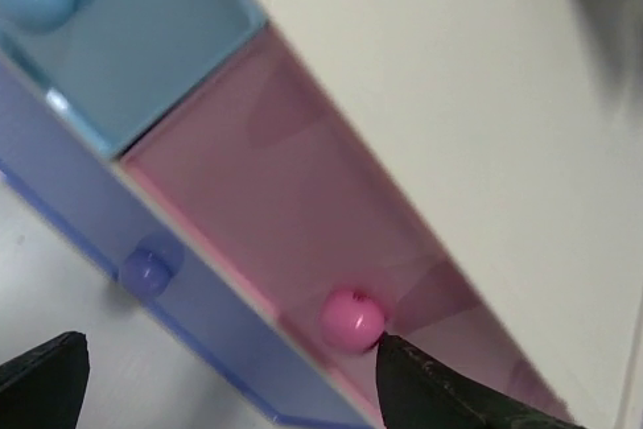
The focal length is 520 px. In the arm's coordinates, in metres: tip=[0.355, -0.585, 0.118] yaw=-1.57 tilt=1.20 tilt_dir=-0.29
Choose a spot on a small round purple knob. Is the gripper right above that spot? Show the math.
Small round purple knob: pixel (144, 272)
Going straight down, the gripper lands at: (108, 364)
Error right in the picture ~ -0.007 m (measured in the arm's xy plane; from this camera angle, the point appears right of the landing spot)
Error up in the picture ~ 0.030 m
Picture right, in the arm's axes = (cos(yaw), sin(yaw)) = (cos(-1.57), sin(-1.57)) = (0.001, -1.000)
Picture up, in the arm's axes = (-sin(yaw), cos(yaw)) = (1.000, 0.001)
Move = error right * picture right + error up * picture up = -0.007 * (0.001, -1.000) + 0.030 * (1.000, 0.001) = (0.030, 0.007) m
New position = tip + move = (0.355, -0.585) + (0.030, 0.007) = (0.385, -0.578) m
Length of the move = sqrt(0.030**2 + 0.007**2) = 0.031 m
Lined up (within 0.02 m)? 0.031 >= 0.02, so no
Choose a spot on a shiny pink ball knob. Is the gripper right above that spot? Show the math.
Shiny pink ball knob: pixel (353, 321)
Going straight down, the gripper lands at: (108, 364)
Error right in the picture ~ 0.021 m
Error up in the picture ~ 0.005 m
Picture right, in the arm's axes = (cos(yaw), sin(yaw)) = (cos(-1.57), sin(-1.57)) = (0.001, -1.000)
Picture up, in the arm's axes = (-sin(yaw), cos(yaw)) = (1.000, 0.001)
Move = error right * picture right + error up * picture up = 0.021 * (0.001, -1.000) + 0.005 * (1.000, 0.001) = (0.005, -0.021) m
New position = tip + move = (0.355, -0.585) + (0.005, -0.021) = (0.360, -0.606) m
Length of the move = sqrt(0.005**2 + (-0.021)**2) = 0.022 m
Lined up (within 0.02 m)? 0.022 >= 0.02, so no
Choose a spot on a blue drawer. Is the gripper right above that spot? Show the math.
Blue drawer: pixel (147, 31)
Going straight down, the gripper lands at: (108, 364)
Error right in the picture ~ -0.049 m (measured in the arm's xy plane; from this camera angle, the point appears right of the landing spot)
Error up in the picture ~ 0.054 m
Picture right, in the arm's axes = (cos(yaw), sin(yaw)) = (cos(-1.57), sin(-1.57)) = (0.001, -1.000)
Picture up, in the arm's axes = (-sin(yaw), cos(yaw)) = (1.000, 0.001)
Move = error right * picture right + error up * picture up = -0.049 * (0.001, -1.000) + 0.054 * (1.000, 0.001) = (0.054, 0.049) m
New position = tip + move = (0.355, -0.585) + (0.054, 0.049) = (0.409, -0.536) m
Length of the move = sqrt(0.054**2 + 0.049**2) = 0.073 m
Lined up (within 0.02 m)? 0.073 >= 0.02, so no
